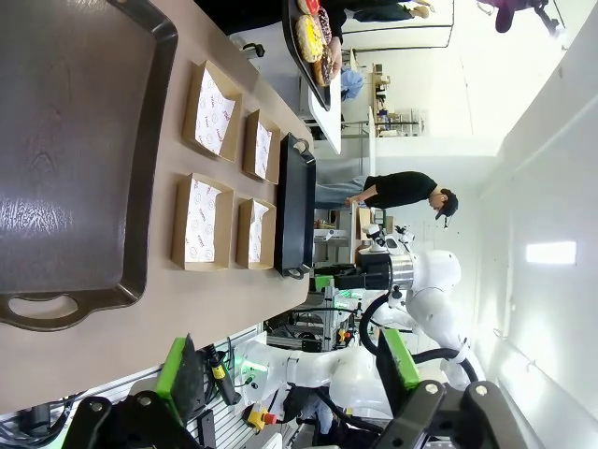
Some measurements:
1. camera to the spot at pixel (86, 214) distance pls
32.2 centimeters, roughly.
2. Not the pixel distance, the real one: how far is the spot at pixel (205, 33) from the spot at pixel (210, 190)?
Estimated: 28.8 centimeters.
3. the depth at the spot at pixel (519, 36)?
Depth: 320.8 centimeters.
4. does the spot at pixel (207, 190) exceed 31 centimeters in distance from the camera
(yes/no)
yes
